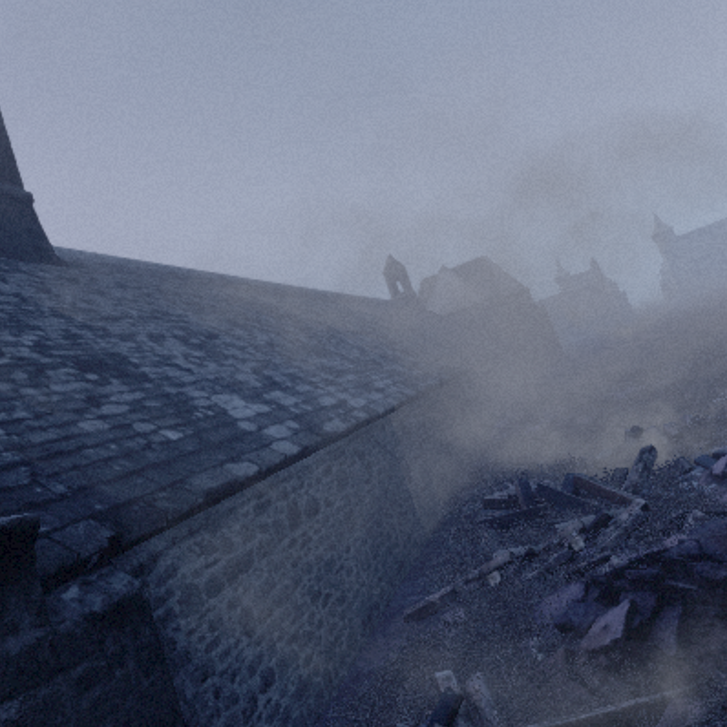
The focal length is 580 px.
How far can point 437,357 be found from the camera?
22.9 m

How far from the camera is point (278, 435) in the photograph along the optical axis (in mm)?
8402

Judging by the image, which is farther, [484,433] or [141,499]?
[484,433]

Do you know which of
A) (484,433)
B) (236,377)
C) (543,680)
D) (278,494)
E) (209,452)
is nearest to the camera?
(543,680)

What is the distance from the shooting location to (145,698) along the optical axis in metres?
4.53

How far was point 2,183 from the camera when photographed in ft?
42.0

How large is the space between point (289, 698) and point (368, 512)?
3.72m

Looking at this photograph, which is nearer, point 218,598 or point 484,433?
point 218,598

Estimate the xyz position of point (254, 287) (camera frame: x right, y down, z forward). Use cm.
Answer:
(-407, -299, 2302)

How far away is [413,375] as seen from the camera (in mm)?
17025

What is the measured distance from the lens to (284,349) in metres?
13.6

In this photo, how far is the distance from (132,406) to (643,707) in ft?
20.3

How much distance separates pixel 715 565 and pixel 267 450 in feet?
17.0

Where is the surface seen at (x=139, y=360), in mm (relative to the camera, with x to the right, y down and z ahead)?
(-3288, -73, 9193)

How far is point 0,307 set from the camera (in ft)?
29.8

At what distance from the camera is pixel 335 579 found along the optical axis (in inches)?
327

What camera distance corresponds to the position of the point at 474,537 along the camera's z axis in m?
10.2

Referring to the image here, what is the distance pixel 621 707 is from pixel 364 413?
714 centimetres

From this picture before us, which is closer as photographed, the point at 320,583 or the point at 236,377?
the point at 320,583

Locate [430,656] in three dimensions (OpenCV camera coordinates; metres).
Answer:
(0.73, 3.04, 6.27)

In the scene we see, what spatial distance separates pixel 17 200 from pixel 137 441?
8.90m

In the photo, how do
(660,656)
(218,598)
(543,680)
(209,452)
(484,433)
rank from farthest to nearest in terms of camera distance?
(484,433) > (209,452) > (218,598) > (543,680) > (660,656)

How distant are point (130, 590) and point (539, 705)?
3.50 metres
